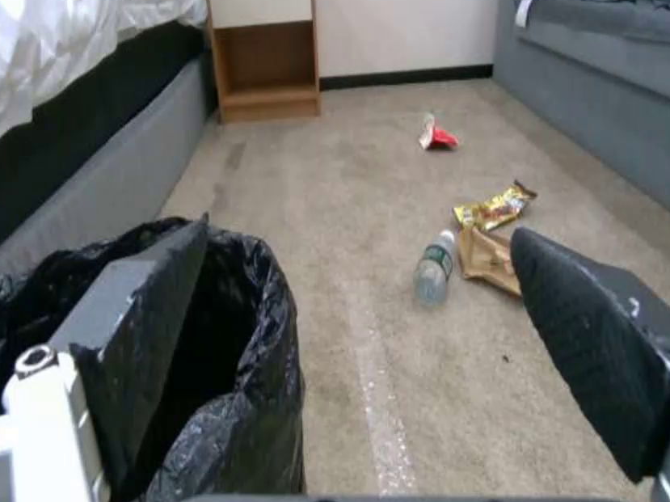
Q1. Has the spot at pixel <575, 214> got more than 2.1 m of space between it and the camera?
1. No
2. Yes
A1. 1. No

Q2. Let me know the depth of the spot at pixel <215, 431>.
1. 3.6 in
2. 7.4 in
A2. 2. 7.4 in

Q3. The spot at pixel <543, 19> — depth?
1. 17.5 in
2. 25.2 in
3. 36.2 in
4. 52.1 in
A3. 4. 52.1 in

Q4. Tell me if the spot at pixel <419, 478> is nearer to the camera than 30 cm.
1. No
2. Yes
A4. 1. No

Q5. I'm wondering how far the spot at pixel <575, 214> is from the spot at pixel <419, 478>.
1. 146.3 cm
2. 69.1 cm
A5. 2. 69.1 cm

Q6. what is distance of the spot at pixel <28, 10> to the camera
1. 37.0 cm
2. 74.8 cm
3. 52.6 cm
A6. 3. 52.6 cm

